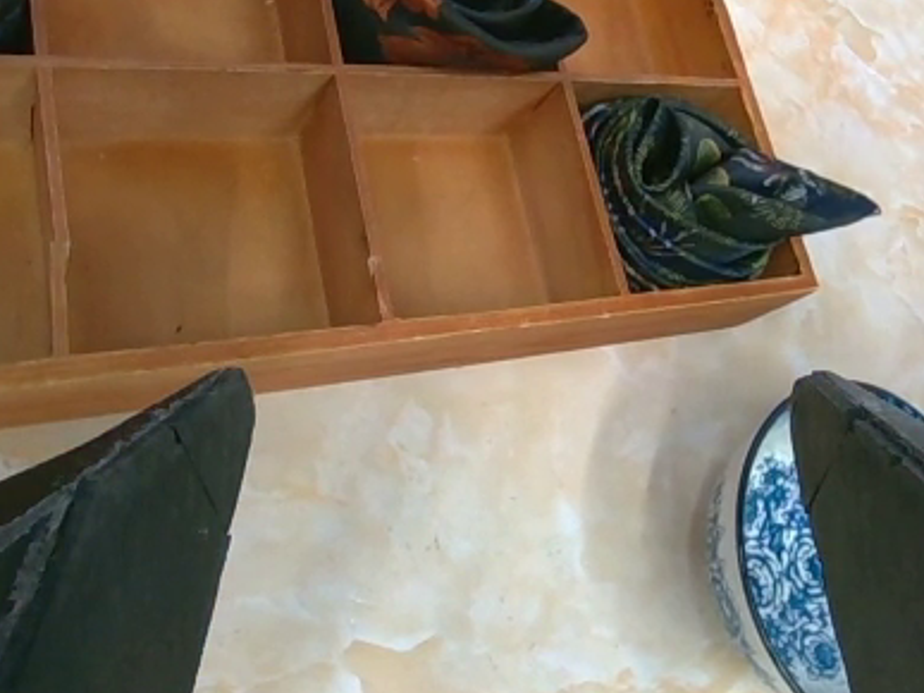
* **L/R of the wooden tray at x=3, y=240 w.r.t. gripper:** left
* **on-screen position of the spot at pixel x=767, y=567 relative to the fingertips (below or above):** below
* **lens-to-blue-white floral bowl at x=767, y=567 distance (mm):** 345
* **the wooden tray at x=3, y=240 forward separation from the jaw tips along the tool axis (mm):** 99
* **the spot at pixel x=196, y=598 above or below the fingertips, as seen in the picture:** below
